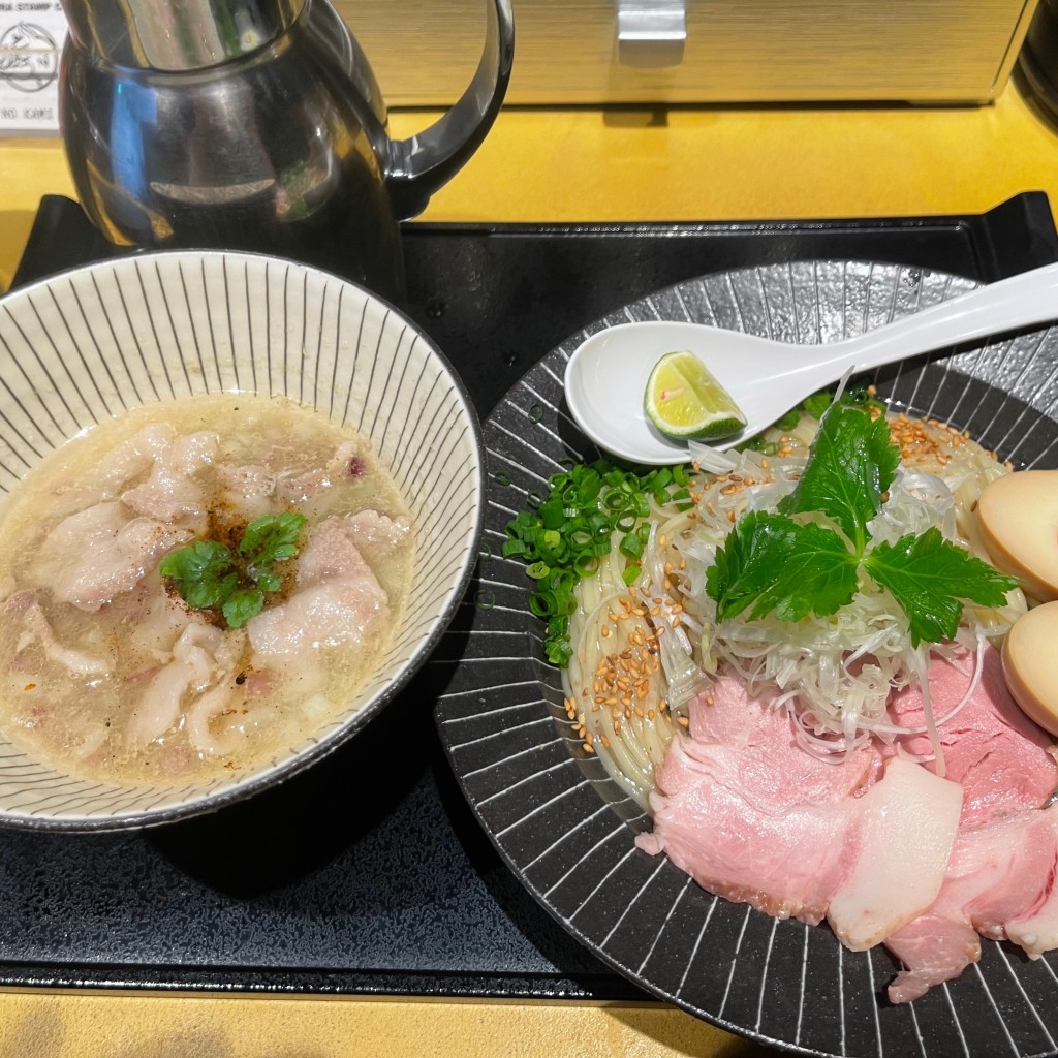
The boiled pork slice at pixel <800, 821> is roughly 2.0 inches across.
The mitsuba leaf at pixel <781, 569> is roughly 1.3 inches across.
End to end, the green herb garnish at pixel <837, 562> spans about 3.5 inches.
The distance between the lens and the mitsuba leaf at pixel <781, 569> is 17.3 inches.
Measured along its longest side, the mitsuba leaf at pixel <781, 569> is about 1.8 inches.
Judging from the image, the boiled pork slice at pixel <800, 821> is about 3.7 inches long.
